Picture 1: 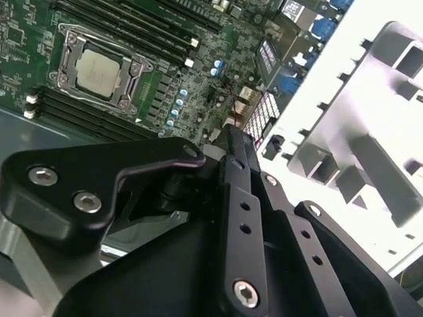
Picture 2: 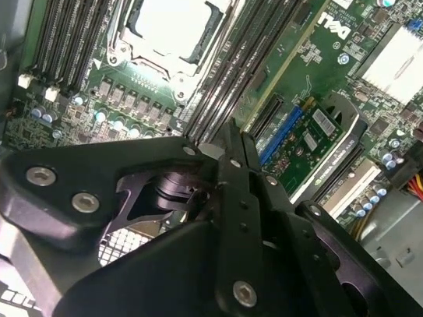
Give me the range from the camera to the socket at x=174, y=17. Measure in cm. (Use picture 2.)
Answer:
20.8
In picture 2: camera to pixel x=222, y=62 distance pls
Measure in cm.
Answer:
22.8
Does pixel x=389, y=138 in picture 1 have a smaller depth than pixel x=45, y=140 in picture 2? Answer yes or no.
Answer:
No.
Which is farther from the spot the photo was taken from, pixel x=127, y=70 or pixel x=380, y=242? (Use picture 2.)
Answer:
pixel x=380, y=242
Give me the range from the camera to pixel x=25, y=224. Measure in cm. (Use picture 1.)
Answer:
7.1
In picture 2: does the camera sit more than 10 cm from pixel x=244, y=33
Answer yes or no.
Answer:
Yes.
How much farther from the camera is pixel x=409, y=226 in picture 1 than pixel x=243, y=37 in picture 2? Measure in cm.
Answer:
5.5
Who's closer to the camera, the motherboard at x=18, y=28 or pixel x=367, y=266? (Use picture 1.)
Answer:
pixel x=367, y=266
